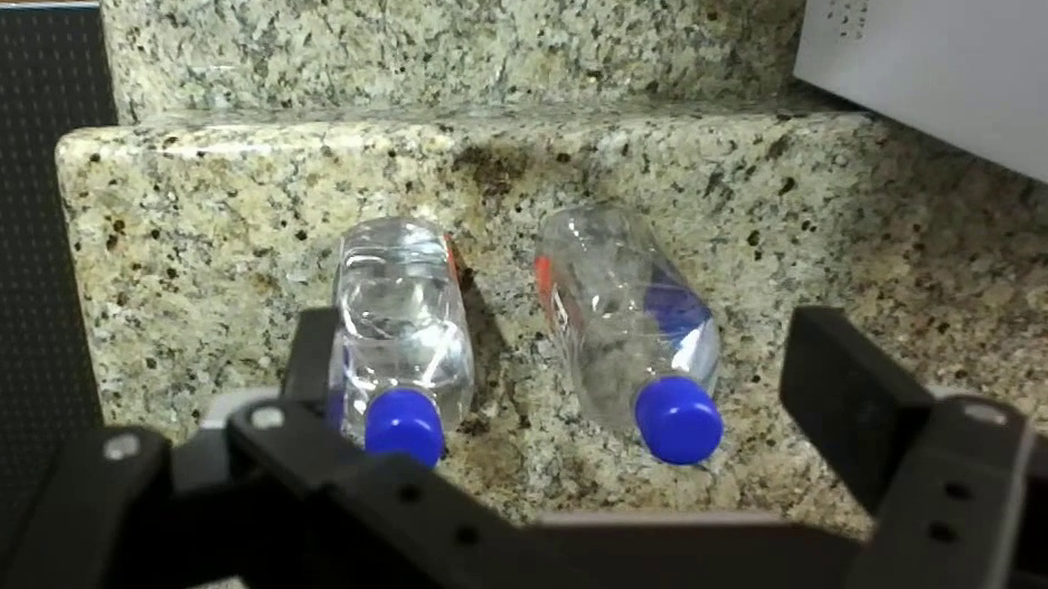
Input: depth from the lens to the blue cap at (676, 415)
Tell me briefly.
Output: 0.306m, roughly.
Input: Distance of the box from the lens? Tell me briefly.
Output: Maybe 0.382m.
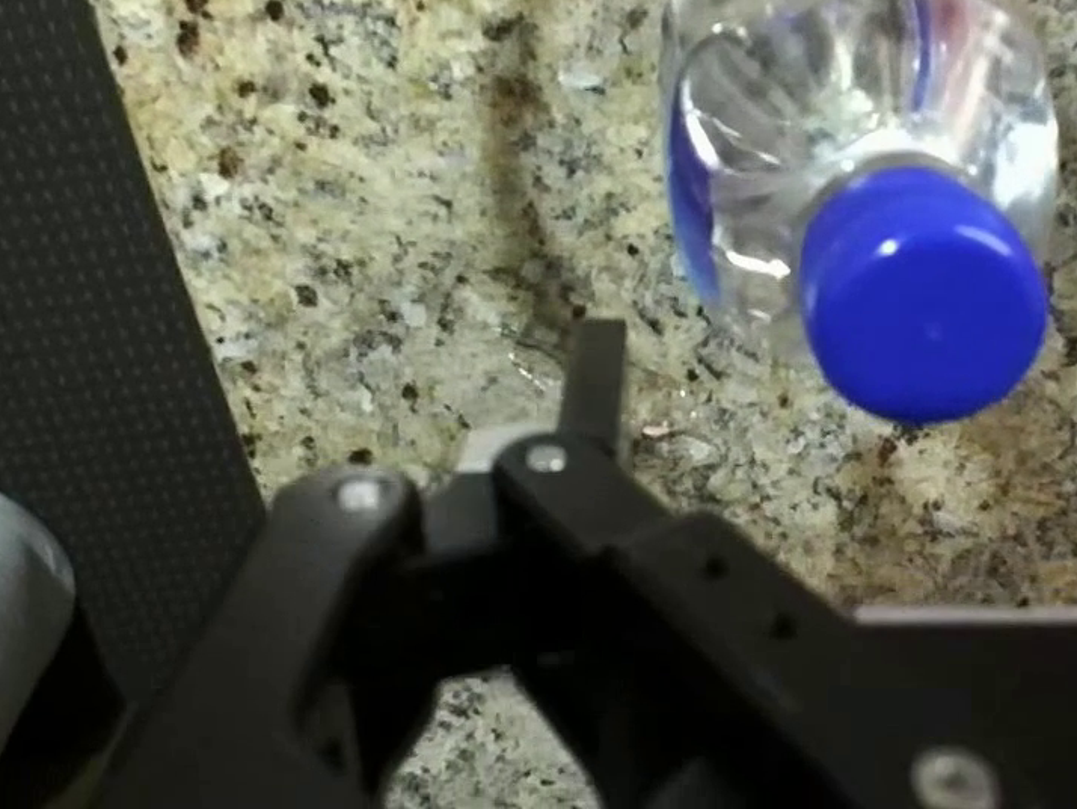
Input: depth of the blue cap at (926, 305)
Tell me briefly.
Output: 0.133m, roughly.
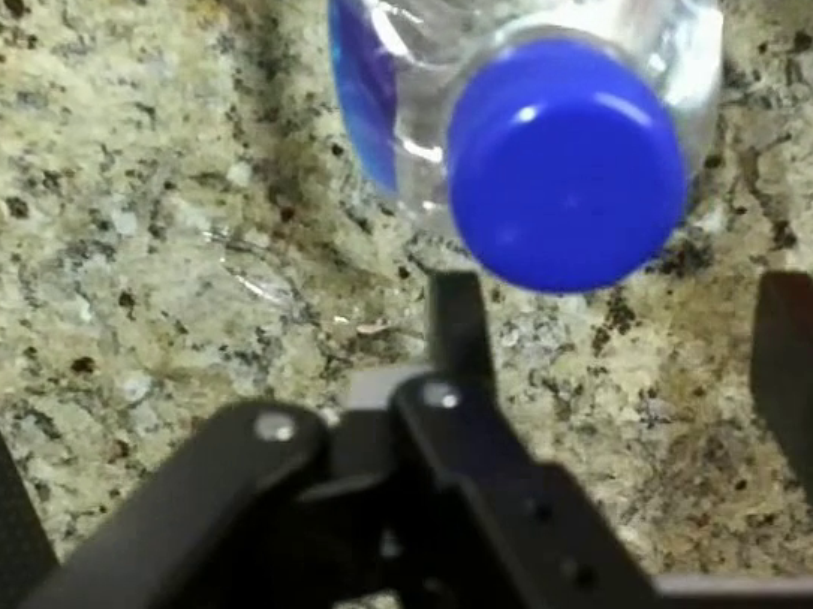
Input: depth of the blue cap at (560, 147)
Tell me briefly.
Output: 0.131m, roughly.
